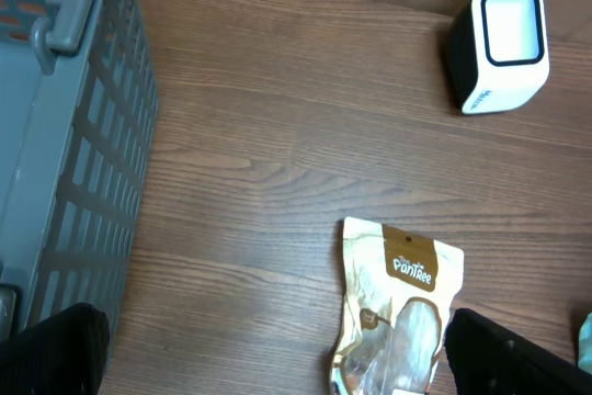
Nearer to the end effector: the brown snack pouch seen at (x=405, y=268) or the grey basket seen at (x=46, y=146)?
Answer:
It's the grey basket.
